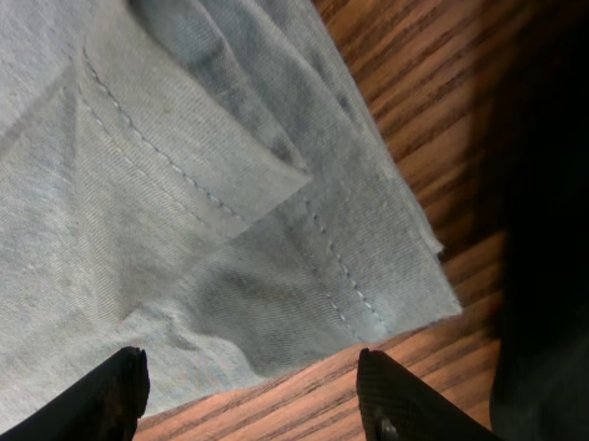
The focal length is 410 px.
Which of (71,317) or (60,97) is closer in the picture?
(60,97)

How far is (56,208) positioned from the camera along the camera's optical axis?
96mm

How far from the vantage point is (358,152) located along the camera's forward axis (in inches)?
3.46

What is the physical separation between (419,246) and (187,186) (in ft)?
0.18

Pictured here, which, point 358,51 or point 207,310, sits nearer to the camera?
point 358,51

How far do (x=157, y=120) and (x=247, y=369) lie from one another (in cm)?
7.3

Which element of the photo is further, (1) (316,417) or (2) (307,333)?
(1) (316,417)

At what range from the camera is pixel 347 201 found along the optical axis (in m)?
0.09

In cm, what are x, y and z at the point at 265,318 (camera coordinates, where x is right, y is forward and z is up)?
(-0.8, 10.5, -2.5)

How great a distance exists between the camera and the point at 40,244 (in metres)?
0.10

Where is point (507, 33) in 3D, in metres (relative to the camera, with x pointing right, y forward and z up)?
(0.040, 0.080, 0.035)

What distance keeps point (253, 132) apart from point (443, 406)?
6.1 centimetres

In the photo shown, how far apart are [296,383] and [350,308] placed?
36 millimetres

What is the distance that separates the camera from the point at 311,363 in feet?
0.37

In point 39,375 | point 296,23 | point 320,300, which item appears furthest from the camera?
point 39,375

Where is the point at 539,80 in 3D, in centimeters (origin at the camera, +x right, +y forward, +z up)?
(4.7, 8.3, 2.7)

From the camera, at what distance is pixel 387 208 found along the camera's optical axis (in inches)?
3.65

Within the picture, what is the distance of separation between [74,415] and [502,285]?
0.10m

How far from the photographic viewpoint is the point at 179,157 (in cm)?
8.7

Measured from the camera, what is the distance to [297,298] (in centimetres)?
10.1

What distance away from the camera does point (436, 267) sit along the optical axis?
10.0 cm

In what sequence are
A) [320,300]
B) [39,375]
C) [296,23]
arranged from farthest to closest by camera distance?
[39,375]
[320,300]
[296,23]
